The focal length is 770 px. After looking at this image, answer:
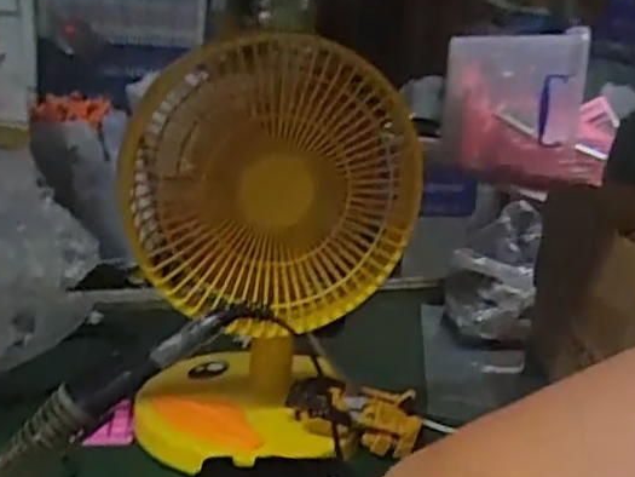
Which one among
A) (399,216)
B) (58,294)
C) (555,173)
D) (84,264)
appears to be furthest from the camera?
(555,173)

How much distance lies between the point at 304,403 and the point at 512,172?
134.2 cm

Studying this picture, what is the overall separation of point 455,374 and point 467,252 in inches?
10.09

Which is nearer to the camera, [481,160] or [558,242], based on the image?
[558,242]

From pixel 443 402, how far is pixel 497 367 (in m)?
0.16

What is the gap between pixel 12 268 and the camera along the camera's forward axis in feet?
2.77

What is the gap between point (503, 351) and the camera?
88.7cm

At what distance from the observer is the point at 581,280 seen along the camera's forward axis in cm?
91.9

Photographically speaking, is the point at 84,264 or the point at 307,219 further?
the point at 84,264

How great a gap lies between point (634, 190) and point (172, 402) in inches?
20.88

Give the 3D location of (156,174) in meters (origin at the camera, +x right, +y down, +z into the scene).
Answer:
(-0.132, -0.052, 0.631)

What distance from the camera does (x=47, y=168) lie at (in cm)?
176.7

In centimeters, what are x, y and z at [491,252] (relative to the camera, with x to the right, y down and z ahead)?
(24.7, 2.0, 110.8)

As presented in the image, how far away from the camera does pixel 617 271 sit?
2.067ft

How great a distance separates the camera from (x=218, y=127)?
560 millimetres

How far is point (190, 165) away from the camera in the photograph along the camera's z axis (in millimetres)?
610

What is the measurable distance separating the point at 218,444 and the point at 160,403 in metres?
0.07

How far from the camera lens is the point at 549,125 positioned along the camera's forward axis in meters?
1.72

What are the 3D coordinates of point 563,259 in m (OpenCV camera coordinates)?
(0.279, 0.024, 0.889)

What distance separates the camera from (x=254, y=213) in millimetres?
649

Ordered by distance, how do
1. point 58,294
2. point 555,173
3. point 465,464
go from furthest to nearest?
point 555,173 → point 58,294 → point 465,464

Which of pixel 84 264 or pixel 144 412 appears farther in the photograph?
pixel 84 264

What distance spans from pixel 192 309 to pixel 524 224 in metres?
0.69
